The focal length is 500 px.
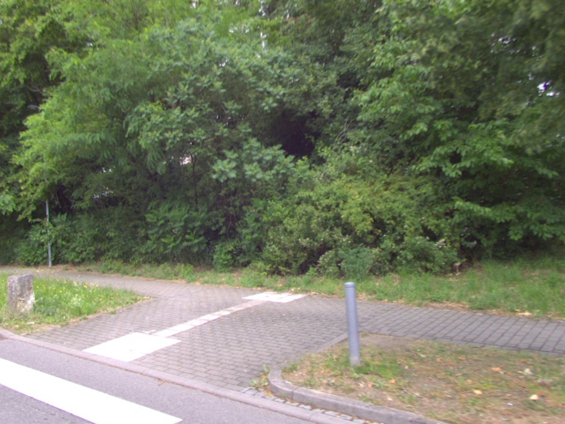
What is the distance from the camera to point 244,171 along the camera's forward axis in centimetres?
1163

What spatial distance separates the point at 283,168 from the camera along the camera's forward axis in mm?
10486

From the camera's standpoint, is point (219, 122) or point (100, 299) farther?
point (219, 122)

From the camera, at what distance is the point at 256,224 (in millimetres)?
11084

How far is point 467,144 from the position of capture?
915cm

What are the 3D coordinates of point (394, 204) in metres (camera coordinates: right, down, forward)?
(2.00, -0.13, 9.62)

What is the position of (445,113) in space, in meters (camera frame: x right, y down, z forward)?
(3.10, -1.85, 10.42)

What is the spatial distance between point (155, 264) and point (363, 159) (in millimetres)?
6990

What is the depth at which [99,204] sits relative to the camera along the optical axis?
18.9 metres

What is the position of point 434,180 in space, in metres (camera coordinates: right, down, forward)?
(2.79, -0.56, 9.98)

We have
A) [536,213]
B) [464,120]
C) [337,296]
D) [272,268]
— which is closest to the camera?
[337,296]

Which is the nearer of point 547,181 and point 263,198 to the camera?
point 547,181

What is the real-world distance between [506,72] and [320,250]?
21.6 ft

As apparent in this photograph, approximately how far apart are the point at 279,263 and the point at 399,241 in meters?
2.49

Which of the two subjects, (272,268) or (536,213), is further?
(272,268)

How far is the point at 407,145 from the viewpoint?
10404mm

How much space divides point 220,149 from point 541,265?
6.63 metres

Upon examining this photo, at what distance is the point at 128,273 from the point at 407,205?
24.4 ft

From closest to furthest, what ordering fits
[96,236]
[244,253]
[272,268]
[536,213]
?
[536,213] < [272,268] < [244,253] < [96,236]

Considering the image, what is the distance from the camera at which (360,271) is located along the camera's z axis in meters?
9.42

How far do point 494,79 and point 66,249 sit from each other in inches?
625

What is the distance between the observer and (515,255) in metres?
9.91

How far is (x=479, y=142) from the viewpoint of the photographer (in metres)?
8.68
